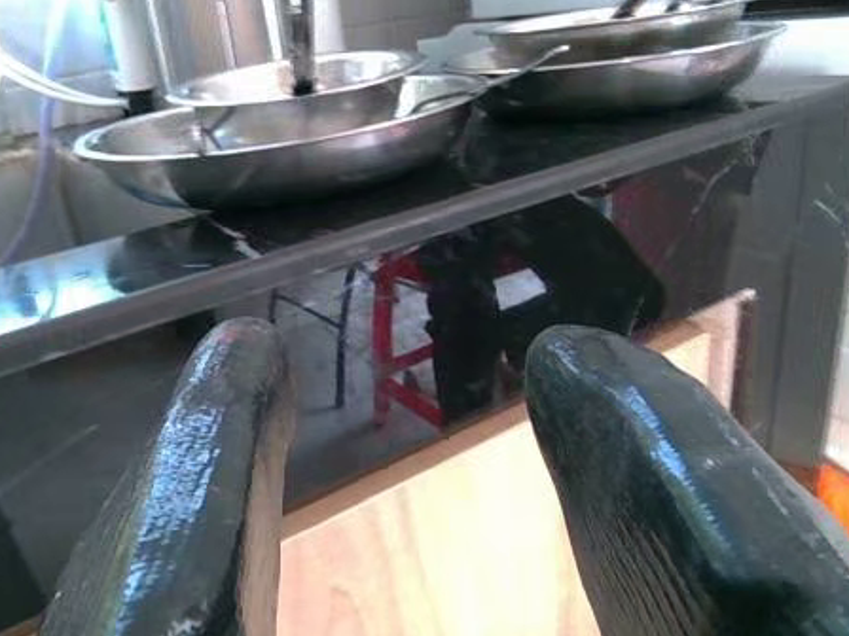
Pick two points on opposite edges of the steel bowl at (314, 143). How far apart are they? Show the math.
Real size ~ 15.6 cm
Opposite edges: (106, 172), (465, 123)
Apparent size = sqrt((465 - 106)**2 + (172 - 123)**2) = 362 px
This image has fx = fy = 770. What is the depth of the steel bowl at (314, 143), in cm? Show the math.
Depth = focal length * real size / apparent size = 770 * 15.6 / 362 = 33.2 cm
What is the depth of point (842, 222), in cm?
44.1
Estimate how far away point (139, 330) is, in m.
0.251
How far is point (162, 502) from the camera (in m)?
0.061
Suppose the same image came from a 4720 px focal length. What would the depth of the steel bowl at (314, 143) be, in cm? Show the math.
Depth = focal length * real size / apparent size = 4720 * 15.6 / 362 = 203.4 cm
